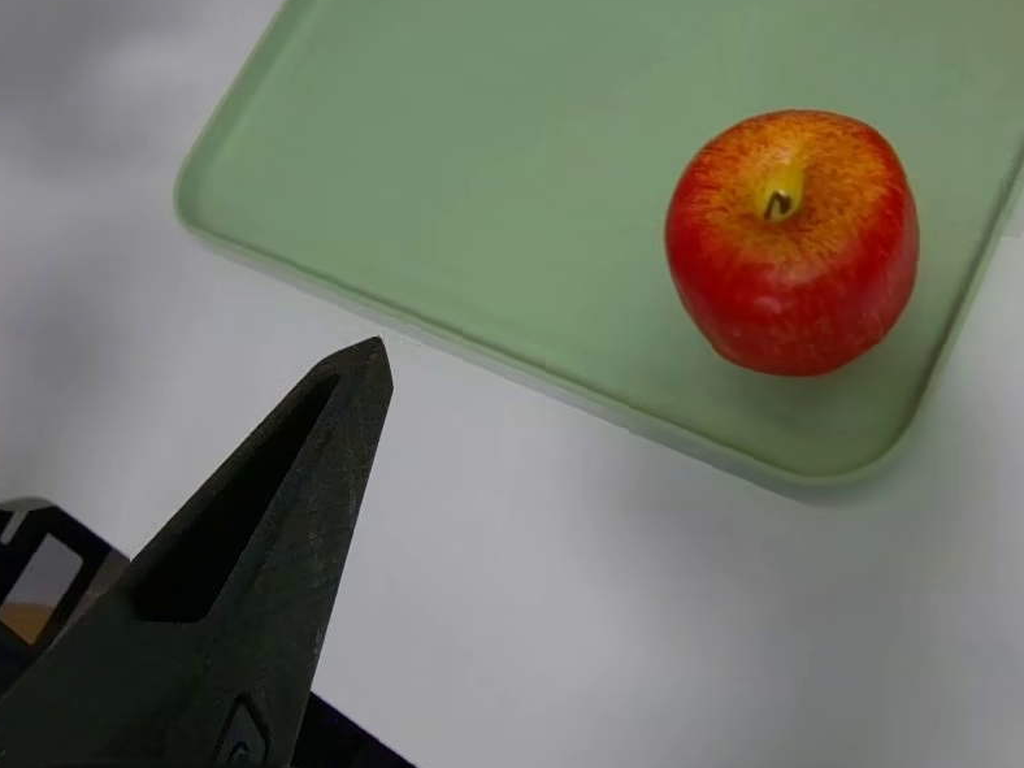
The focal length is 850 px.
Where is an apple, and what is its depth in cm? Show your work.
Location: (793, 209)
Opposite edges: (792, 109), (792, 374)
Apparent size = 374 - 109 = 265 px
Actual size ≈ 7.9 cm
Distance = focal length × actual size / apparent size = 850 × 7.9 / 265 = 25.3 cm
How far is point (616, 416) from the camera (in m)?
0.309
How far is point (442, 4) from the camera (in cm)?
41.3
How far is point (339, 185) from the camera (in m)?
0.397
